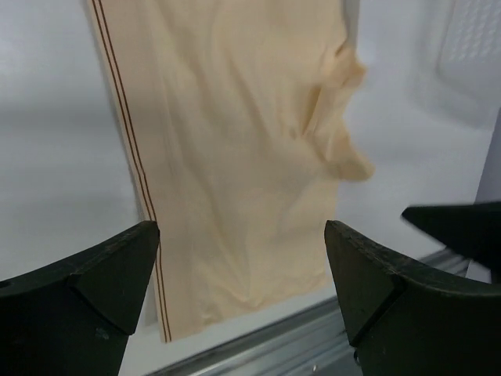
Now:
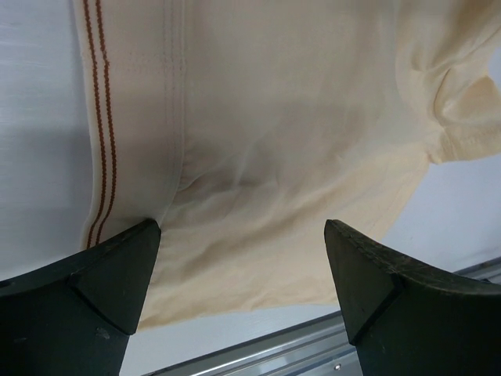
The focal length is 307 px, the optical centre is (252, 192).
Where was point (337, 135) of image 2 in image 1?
[263, 182]
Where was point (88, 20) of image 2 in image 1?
[130, 141]
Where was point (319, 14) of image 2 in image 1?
[238, 122]
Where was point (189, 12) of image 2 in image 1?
[174, 131]
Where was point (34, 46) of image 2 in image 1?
[107, 155]
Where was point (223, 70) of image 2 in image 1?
[193, 155]
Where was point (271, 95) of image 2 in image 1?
[220, 164]
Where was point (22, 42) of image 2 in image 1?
[102, 154]
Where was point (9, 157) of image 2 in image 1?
[89, 210]
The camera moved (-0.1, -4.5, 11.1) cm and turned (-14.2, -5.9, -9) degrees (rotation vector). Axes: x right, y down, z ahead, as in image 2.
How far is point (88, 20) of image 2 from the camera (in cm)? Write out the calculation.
Same point in image 1: (130, 141)
Lens distortion: small
Corrected for the turn = (130, 141) rotated by (14.2, 5.9, 9) degrees = (173, 44)
Parallax in x = 173 − 88 = 85 px
Pixels from centre = 173 − 252 = -79 px
Depth = (focal length × move right − pixels from centre × move ahead) ÷ parallax = (307 × (-0.1) − (-79) × 11.1) ÷ 85 = (-30.7 − (-876.9)) ÷ 85 = 846.2 ÷ 85 = 10.0 cm
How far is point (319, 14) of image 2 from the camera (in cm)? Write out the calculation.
Same point in image 1: (238, 122)
Lens distortion: small
Corrected for the turn = (238, 122) rotated by (14.2, 5.9, 9) degrees = (288, 36)
Parallax in x = 288 − 319 = -31 px
Pixels from centre = 288 − 252 = 36 px
Depth = (focal length × move right − pixels from centre × move ahead) ÷ parallax = (307 × (-0.1) − 36 × 11.1) ÷ (-31) = (-30.7 − 399.6) ÷ (-31) = -430.3 ÷ (-31) = 13.9 cm
